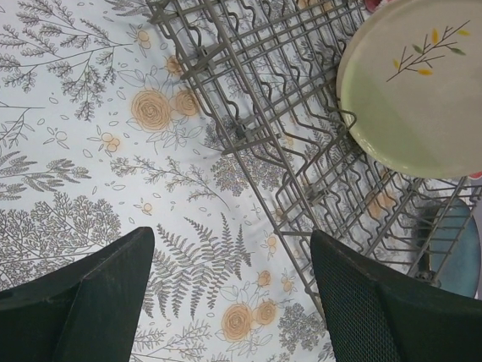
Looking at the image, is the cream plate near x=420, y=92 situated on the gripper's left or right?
Right
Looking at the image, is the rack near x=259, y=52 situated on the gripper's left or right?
Right
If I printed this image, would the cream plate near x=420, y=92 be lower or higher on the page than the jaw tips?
Higher
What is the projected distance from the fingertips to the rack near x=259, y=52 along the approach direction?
Roughly 29.9cm
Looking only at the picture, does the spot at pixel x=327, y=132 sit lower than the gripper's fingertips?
No
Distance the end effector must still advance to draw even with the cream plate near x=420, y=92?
Roughly 25.6cm
